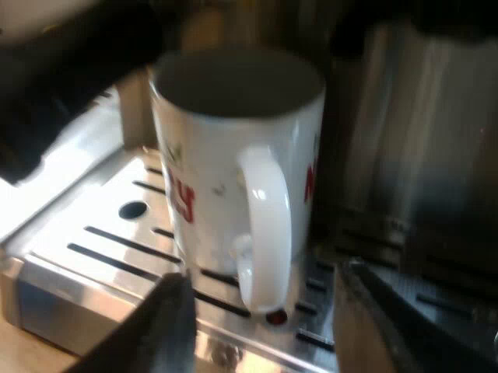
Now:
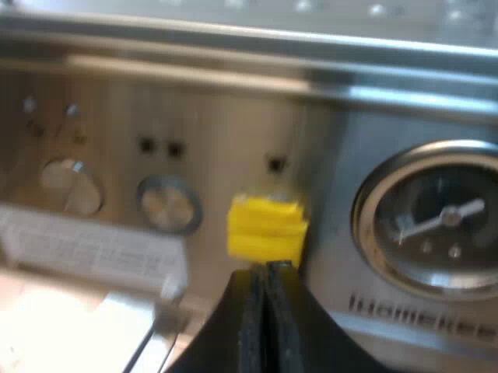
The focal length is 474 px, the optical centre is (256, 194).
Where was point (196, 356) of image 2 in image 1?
on the gripper
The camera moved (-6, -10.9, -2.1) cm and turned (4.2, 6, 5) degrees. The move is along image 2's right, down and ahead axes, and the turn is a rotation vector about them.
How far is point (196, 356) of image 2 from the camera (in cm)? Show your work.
In image 1: it moves with the camera, so can't triangulate
Depth by eye ≈ 7.4 cm
